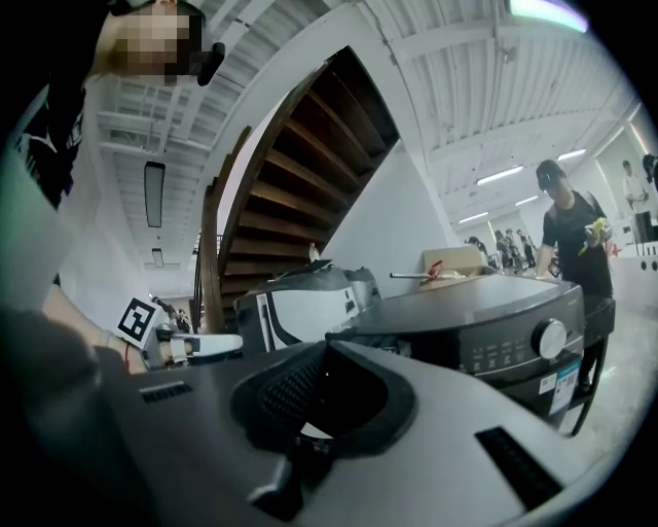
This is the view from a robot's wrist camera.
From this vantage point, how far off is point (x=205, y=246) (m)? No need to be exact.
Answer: 1.27 metres
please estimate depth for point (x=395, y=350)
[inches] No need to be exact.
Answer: 11 inches
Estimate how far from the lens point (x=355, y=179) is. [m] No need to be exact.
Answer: 1.66 metres
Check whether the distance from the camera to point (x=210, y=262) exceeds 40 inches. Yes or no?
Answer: Yes
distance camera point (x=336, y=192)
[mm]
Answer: 1662 millimetres
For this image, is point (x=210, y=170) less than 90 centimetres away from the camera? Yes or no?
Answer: No
